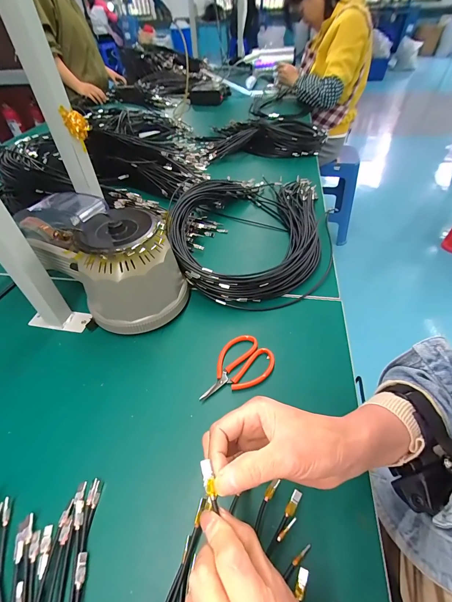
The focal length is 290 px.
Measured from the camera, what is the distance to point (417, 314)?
1.746m

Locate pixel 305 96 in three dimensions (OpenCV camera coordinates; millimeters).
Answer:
(369, -947, 1329)

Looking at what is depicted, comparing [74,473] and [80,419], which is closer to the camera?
[74,473]

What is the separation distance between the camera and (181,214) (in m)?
0.557

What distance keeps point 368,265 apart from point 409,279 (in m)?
0.259

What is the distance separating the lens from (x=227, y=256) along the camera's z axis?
1.890ft

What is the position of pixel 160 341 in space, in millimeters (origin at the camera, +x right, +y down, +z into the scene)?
(-100, 63, 439)

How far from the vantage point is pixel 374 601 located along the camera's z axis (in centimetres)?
24.6

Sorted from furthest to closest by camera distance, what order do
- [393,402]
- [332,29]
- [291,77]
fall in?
[291,77] > [332,29] > [393,402]

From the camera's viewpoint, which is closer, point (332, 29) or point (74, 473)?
point (74, 473)

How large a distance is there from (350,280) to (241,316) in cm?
157.6

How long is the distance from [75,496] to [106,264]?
0.267 m

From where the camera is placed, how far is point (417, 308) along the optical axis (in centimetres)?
174.7

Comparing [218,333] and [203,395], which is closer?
[203,395]

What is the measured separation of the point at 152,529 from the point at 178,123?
128.2cm

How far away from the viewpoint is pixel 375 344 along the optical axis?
5.966ft

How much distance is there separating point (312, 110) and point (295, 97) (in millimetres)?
130

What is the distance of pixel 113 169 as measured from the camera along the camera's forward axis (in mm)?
809

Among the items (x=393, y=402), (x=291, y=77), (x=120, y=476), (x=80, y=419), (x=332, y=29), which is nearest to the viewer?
(x=393, y=402)

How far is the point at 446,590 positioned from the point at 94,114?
1.512 m

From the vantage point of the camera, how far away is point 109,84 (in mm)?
1757

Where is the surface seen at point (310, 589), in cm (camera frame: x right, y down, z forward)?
(7.3, 25.1, 25.0)

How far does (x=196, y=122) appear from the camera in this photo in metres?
1.470
